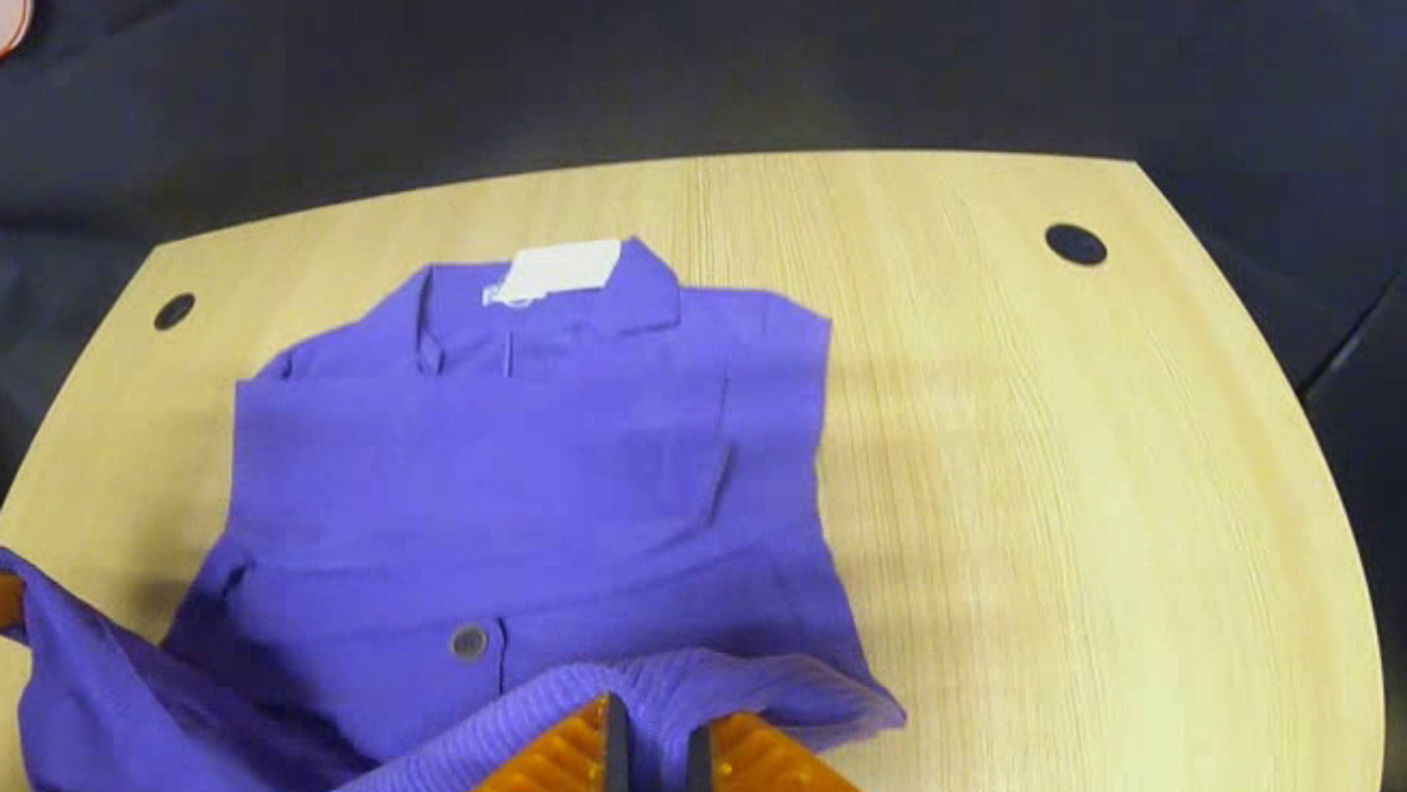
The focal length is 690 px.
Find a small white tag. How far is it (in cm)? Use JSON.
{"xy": [556, 269], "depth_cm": 52.3}
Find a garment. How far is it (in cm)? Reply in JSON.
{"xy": [517, 541], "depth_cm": 35.8}
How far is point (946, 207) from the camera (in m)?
0.520
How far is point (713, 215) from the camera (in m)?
0.550
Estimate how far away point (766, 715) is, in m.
0.134
